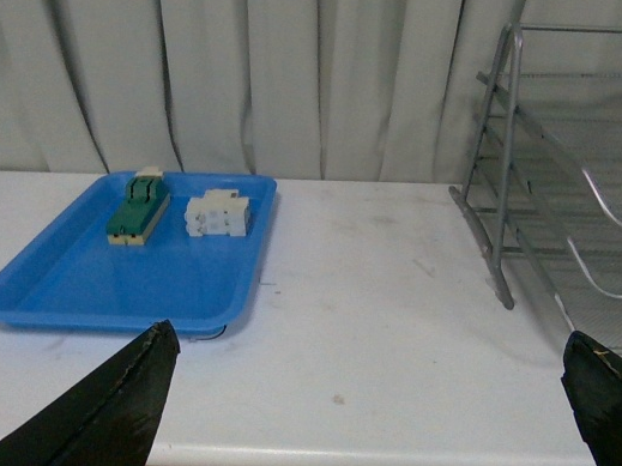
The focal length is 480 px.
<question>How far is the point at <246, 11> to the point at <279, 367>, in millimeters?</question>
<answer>About 443 mm.</answer>
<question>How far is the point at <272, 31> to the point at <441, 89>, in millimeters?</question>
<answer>About 241 mm.</answer>
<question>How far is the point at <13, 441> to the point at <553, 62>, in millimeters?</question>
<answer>About 712 mm.</answer>
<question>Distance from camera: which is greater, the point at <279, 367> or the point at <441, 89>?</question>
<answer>The point at <441, 89>.</answer>
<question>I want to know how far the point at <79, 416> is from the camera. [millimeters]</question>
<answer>About 71 mm.</answer>
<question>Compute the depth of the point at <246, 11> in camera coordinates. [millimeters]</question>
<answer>About 607 mm.</answer>
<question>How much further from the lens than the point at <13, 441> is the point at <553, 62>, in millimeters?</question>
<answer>About 557 mm.</answer>
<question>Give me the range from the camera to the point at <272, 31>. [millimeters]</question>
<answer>About 616 mm.</answer>
